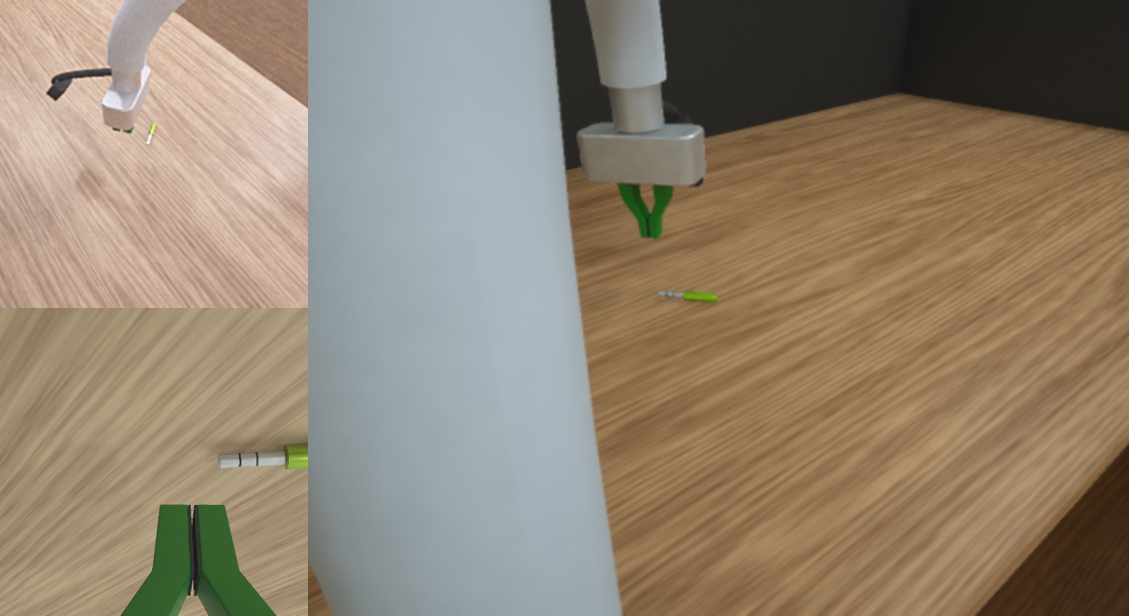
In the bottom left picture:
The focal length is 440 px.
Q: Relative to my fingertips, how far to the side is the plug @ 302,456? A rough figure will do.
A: Right by 5 cm.
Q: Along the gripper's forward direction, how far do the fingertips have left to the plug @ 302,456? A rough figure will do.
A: About 5 cm.
